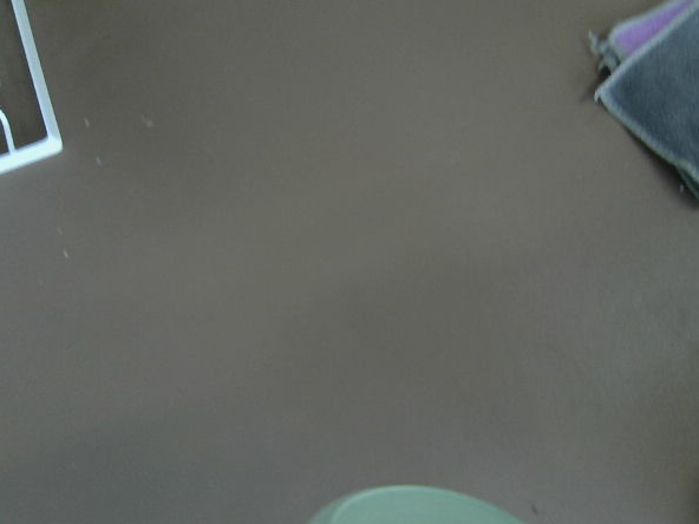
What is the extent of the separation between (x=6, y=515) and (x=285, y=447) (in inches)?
6.68

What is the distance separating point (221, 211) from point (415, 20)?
0.185 m

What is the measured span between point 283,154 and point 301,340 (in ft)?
0.402

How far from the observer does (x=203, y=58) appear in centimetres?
37.4

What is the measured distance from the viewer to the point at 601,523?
12.39 inches

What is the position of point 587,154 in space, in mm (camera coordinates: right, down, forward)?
(155, -71, 354)

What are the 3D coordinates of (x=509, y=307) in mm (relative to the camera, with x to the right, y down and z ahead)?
(100, 28, 338)

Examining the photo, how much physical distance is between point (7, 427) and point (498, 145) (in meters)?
0.354

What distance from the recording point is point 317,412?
0.331 metres

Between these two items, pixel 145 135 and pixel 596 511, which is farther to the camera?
pixel 145 135

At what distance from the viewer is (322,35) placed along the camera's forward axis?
0.374 m

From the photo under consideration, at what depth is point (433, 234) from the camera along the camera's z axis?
34.8cm

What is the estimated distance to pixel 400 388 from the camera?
0.332m

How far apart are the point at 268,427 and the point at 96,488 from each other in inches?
4.24

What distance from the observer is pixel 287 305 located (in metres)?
0.343

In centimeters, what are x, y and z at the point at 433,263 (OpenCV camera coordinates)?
(5.3, 0.1, 34.5)

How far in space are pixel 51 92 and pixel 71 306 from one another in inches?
5.81

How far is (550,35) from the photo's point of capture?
0.368 metres

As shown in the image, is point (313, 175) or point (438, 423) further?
point (313, 175)

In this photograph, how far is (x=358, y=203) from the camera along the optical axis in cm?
35.3

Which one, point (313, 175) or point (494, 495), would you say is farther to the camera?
point (313, 175)
